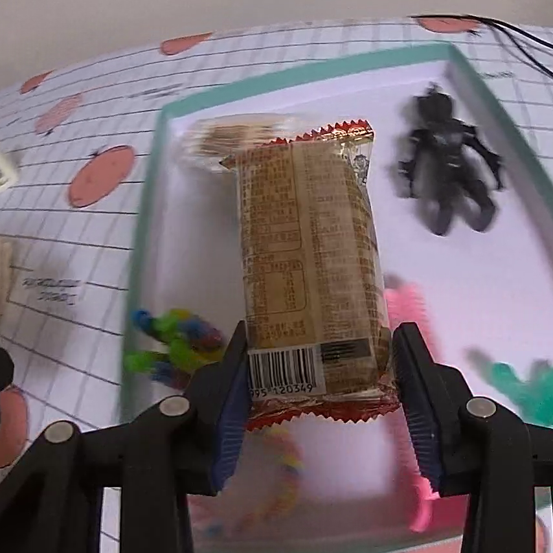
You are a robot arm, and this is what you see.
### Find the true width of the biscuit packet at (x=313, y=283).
About 0.038 metres.

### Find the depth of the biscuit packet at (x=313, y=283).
Depth: 0.107 metres.

